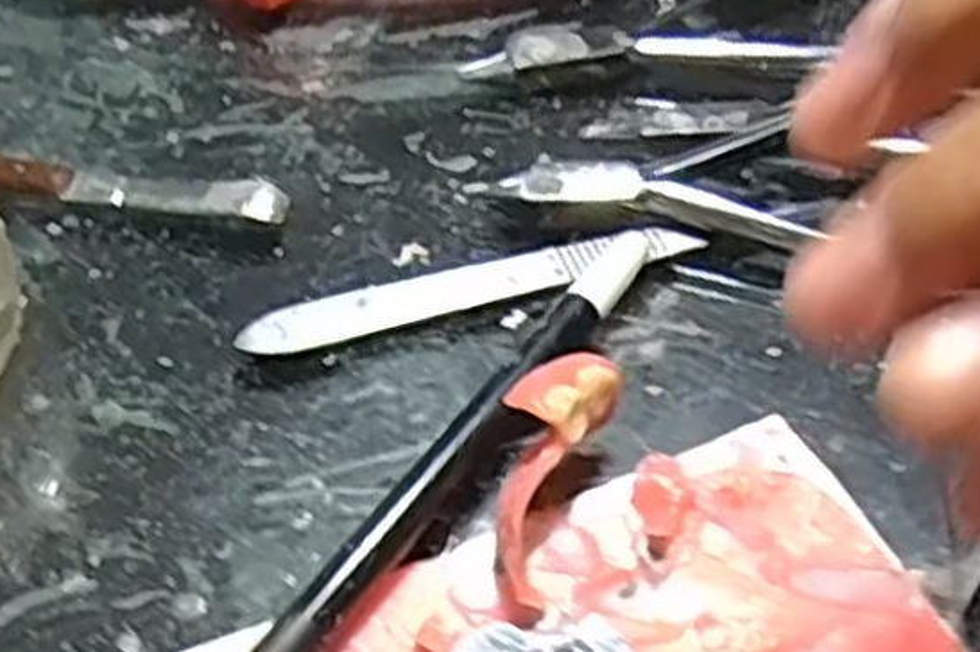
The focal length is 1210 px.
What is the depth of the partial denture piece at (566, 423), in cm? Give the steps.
Endpoints: (600, 354), (508, 617)
Physical size ≈ 4.9 cm
Size in the image = √((600 - 508)² + (617 - 354)²) = 279 px
Distance = focal length × physical size / size in the image = 1210 × 4.9 / 279 = 21.3 cm
